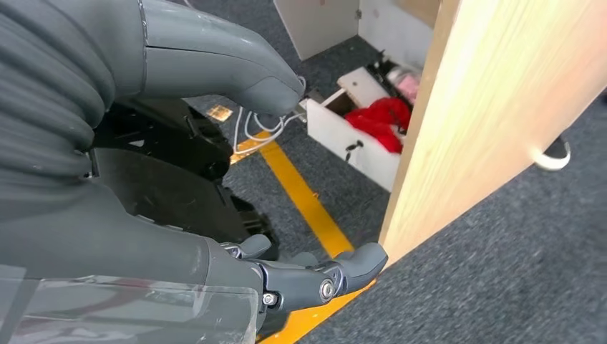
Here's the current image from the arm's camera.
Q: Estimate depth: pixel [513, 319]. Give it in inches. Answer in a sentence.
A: The distance from the camera to pixel [513, 319] is 23.6 in.
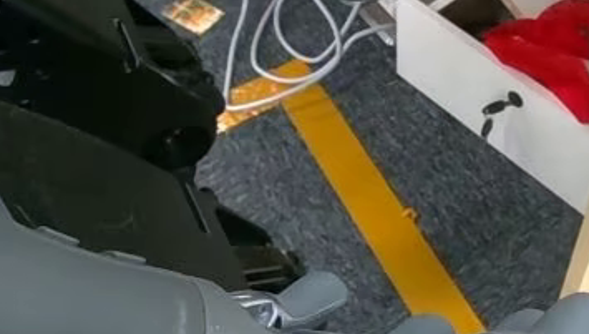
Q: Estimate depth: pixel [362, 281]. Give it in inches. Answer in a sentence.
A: The distance from the camera to pixel [362, 281] is 29.2 in.
